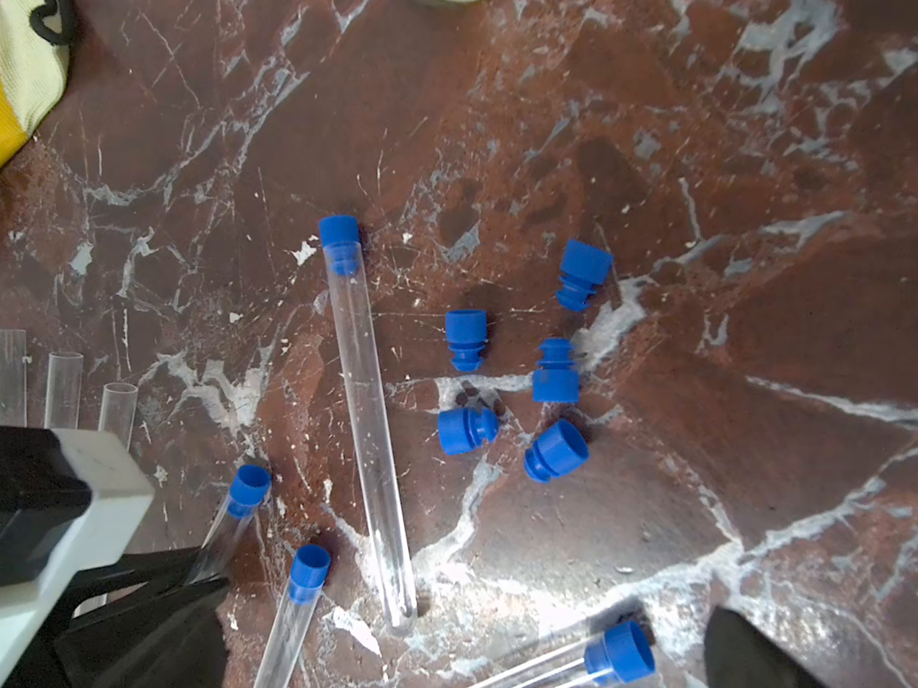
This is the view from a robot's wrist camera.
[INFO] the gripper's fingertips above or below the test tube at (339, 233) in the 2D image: below
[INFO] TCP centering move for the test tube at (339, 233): 5.0 cm to the left, 4.0 cm up
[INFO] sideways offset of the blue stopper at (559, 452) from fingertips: 3.2 cm to the right
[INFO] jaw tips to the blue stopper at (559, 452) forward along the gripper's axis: 6.9 cm
